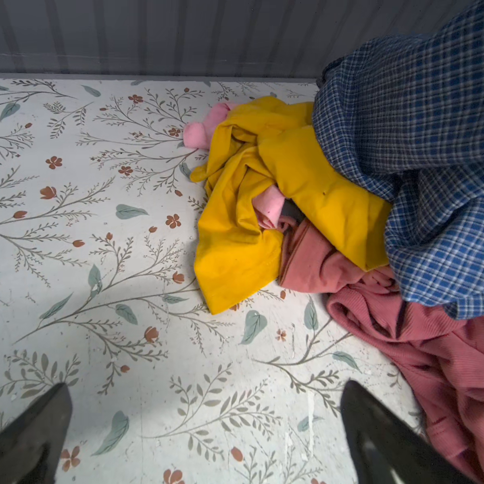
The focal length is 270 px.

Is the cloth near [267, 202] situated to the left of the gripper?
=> No.
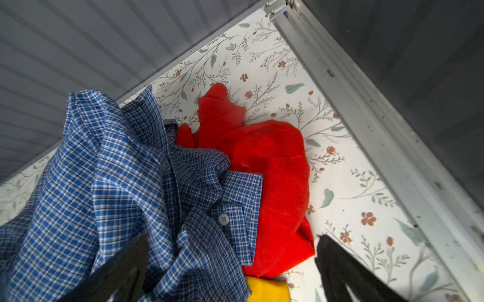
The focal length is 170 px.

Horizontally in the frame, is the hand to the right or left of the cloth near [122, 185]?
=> Right.
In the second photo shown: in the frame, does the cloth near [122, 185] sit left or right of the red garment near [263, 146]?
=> Left.
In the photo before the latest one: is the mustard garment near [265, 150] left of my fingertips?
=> No.
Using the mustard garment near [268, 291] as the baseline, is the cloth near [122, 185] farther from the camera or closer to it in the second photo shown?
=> Closer.
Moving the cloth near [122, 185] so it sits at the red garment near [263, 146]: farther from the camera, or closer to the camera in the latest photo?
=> Farther.
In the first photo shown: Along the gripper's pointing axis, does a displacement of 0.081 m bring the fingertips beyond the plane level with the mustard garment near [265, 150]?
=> No.
